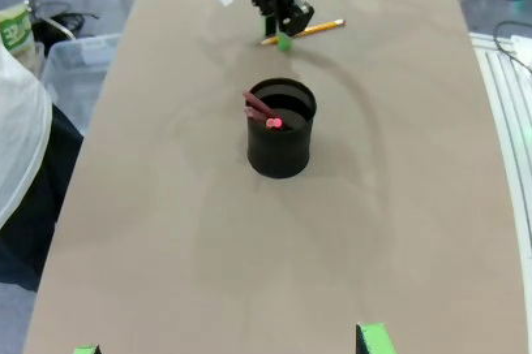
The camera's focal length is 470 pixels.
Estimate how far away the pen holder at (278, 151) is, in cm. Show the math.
Actual size ≈ 12.5 cm
Opposite edges: (273, 178), (286, 78)
Apparent size = √((286 - 273)² + (178 - 78)²) = 101 px
Depth = focal length × actual size / apparent size = 470 × 12.5 / 101 = 58.2 cm
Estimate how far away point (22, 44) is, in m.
1.71
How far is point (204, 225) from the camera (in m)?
0.57
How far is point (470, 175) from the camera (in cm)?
58.3
